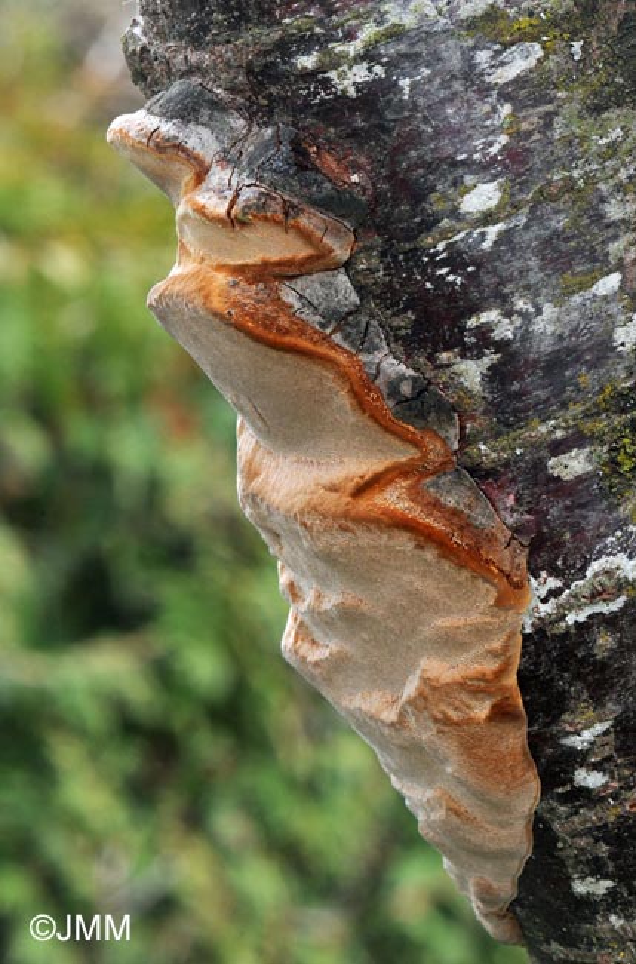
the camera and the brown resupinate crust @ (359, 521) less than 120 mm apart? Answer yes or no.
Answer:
No
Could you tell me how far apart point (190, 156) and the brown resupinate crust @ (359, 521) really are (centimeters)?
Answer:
It comes to 5.7 cm.
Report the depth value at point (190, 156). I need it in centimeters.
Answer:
Looks like 25.4 cm.
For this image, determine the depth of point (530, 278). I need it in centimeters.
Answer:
Maybe 24.2 cm.
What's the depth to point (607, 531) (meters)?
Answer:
Roughly 0.249 m.
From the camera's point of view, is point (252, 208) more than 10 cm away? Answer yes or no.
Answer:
Yes
